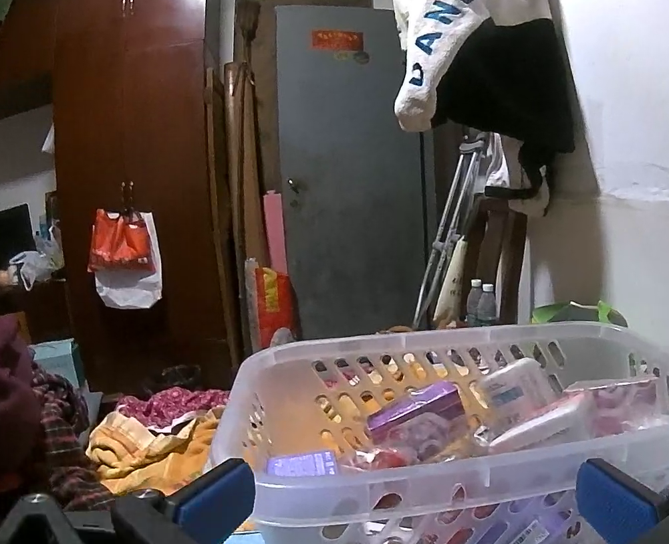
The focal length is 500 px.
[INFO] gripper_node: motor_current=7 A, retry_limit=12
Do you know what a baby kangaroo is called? A joey
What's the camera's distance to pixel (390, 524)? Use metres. around 0.18 m
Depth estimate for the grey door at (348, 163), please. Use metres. around 2.60 m
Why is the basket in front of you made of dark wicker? It isn't wicker; it's a translucent, whitish plastic basket with holes in its sides.
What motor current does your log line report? The log line reports a motor current of 7 A.
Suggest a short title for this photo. Plastic basket in a cluttered room
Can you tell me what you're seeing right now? I see a clear plastic basket of small packaged items between my blue-tipped gripper fingers, with a wooden wardrobe, a grey door and hanging clothes behind it.
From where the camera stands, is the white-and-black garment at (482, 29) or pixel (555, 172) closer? the white-and-black garment at (482, 29)
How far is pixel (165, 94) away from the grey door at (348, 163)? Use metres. around 1.02 m
